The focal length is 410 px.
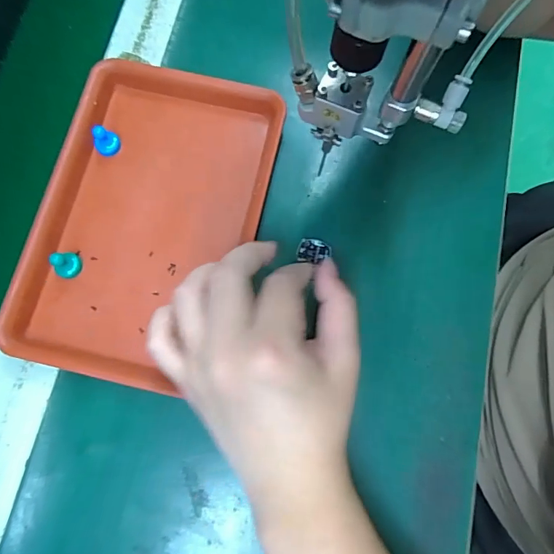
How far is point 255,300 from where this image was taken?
0.215m

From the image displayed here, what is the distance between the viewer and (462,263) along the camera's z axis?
1.028 ft

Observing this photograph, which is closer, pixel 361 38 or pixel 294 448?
pixel 361 38

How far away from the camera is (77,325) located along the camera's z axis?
0.297 meters

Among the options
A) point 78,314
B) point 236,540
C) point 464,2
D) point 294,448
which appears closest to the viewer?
point 464,2

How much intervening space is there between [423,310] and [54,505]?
291 mm

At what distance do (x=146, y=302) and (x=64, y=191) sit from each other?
105mm

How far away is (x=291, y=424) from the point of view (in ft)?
0.669

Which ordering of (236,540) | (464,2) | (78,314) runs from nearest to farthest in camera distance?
(464,2) → (236,540) → (78,314)

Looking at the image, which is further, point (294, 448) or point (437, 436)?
point (437, 436)

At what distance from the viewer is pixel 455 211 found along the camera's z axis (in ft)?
1.028

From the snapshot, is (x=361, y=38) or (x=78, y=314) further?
(x=78, y=314)

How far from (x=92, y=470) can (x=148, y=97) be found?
0.286 meters

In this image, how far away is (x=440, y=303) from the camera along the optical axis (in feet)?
1.025

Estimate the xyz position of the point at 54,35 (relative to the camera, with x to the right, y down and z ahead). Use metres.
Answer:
(-0.205, -0.223, 0.374)

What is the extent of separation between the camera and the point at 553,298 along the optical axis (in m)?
0.320

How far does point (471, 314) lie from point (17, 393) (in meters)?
0.332

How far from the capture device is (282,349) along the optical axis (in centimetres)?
20.0

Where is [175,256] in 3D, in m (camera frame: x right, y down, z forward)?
(-0.077, -0.015, 0.310)

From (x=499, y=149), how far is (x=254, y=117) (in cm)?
18.6

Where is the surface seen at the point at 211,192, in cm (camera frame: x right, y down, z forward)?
(-5.1, -6.5, 31.8)

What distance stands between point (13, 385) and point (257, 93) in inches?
11.04

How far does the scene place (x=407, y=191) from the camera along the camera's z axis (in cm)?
31.8
